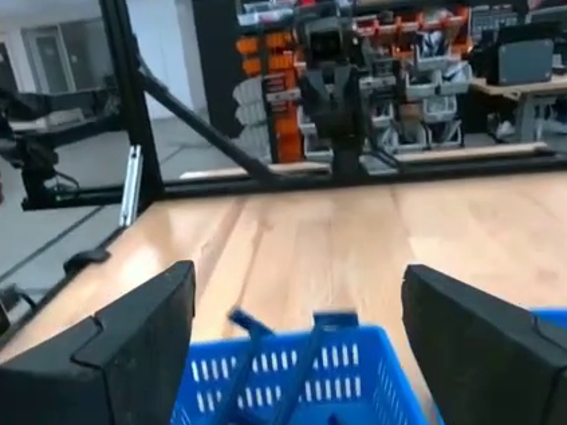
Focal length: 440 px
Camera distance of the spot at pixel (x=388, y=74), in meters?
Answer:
0.587 m.
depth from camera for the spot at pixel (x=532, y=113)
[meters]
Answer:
2.392 m.
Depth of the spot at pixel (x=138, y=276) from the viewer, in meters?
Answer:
0.527 m.
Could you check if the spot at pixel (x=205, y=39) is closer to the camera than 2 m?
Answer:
No.
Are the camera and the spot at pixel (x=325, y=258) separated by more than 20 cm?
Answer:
Yes.
